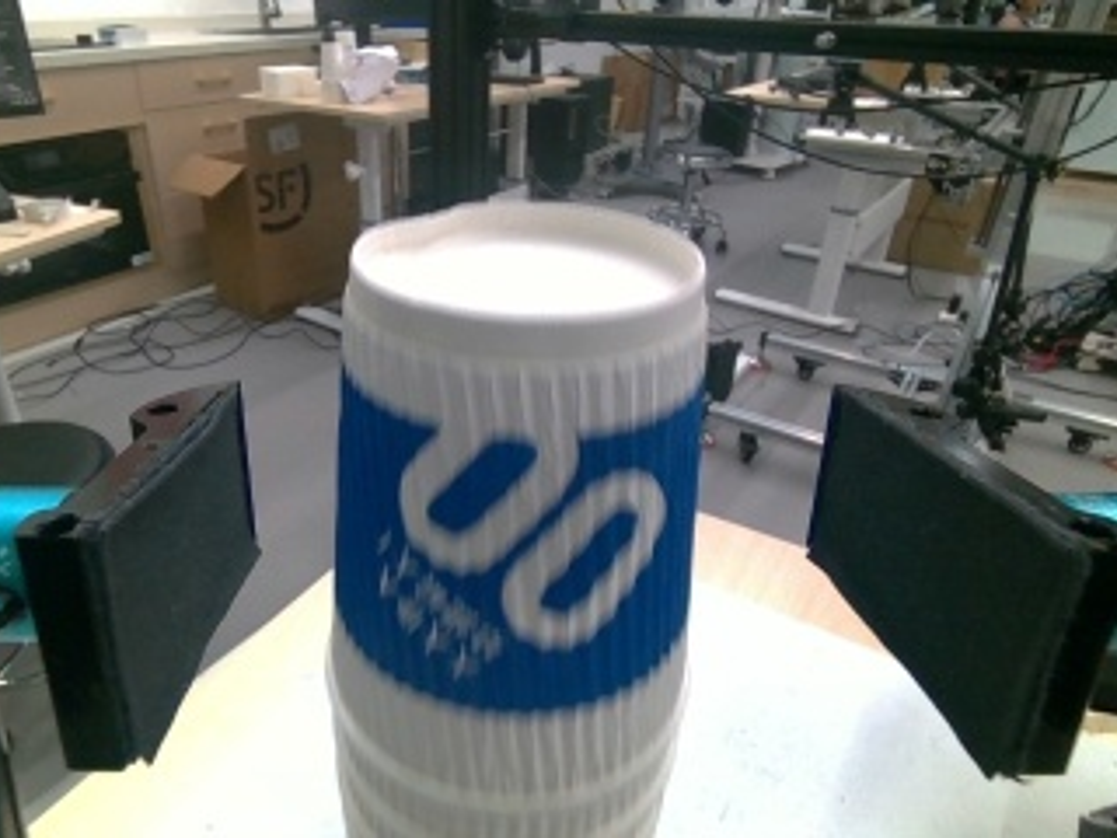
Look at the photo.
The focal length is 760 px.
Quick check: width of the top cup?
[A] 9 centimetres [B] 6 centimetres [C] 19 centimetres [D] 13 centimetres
[B]
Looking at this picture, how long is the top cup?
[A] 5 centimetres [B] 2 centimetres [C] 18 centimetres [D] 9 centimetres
[D]
